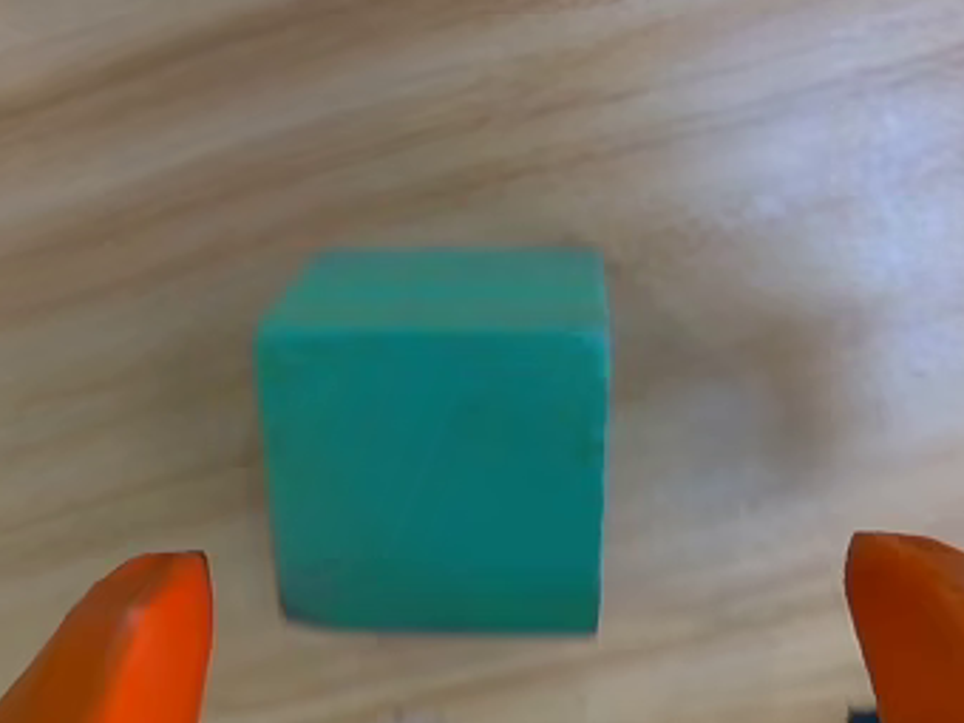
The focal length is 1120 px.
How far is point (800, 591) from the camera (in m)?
0.18
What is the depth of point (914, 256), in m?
0.15
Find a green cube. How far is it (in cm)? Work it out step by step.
Pixel: (432, 384)
Edges: (265, 440), (605, 440)
Apparent size = 605 - 265 = 340 px
True size ~ 3.9 cm
Distance = focal length * true size / apparent size = 1120 * 3.9 / 340 = 12.8 cm
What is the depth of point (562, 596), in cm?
13.6
